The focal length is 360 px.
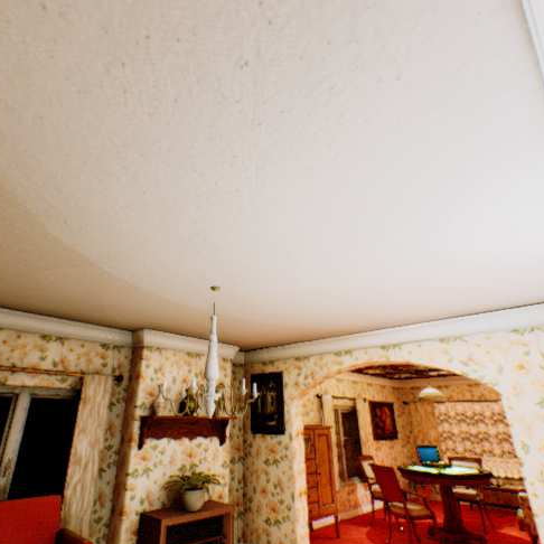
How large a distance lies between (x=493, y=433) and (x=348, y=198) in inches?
434

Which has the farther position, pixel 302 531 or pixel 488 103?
pixel 302 531

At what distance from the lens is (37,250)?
274 cm

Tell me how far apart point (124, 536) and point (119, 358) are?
216 cm

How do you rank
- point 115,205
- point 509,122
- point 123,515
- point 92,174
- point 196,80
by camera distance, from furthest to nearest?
point 123,515 > point 115,205 > point 92,174 > point 509,122 > point 196,80

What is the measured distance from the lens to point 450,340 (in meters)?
4.93

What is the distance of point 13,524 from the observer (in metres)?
3.71

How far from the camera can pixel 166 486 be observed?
15.6 feet

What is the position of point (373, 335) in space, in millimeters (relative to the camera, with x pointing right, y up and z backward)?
(1471, -915, -5523)

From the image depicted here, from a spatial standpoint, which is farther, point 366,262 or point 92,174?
point 366,262

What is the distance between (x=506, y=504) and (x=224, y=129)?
11.7 meters

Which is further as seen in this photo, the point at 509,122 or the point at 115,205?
the point at 115,205

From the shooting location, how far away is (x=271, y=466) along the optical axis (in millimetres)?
6188

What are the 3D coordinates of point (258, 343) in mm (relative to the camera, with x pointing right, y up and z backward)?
(-274, -1234, -6410)

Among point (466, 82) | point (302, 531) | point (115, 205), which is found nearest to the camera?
point (466, 82)

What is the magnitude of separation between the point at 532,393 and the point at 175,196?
442cm

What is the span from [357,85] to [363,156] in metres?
0.45

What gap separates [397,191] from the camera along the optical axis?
7.10 ft

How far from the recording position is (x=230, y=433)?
652 centimetres

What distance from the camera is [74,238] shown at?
2.58 meters

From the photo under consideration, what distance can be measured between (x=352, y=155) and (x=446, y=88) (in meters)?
0.49

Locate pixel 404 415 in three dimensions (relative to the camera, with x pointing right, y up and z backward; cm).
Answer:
(405, -442, -1184)

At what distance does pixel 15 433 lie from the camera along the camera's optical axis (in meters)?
4.14
